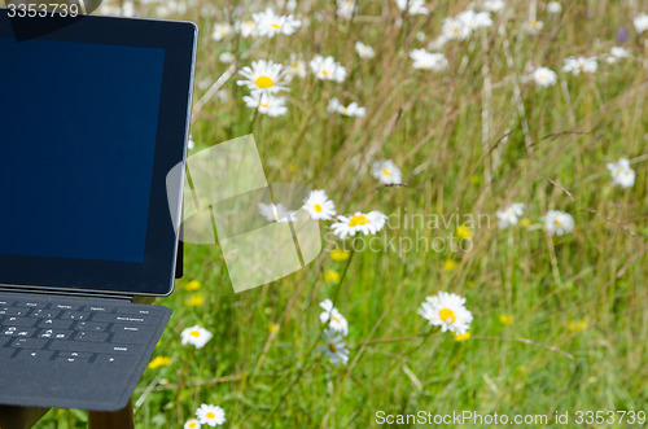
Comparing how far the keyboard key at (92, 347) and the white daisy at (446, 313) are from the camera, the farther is the white daisy.
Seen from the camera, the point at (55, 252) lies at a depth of 57 centimeters.
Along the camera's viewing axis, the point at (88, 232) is 57 centimeters out.
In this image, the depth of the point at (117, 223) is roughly 57 centimeters.
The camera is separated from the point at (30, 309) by 54 centimeters.
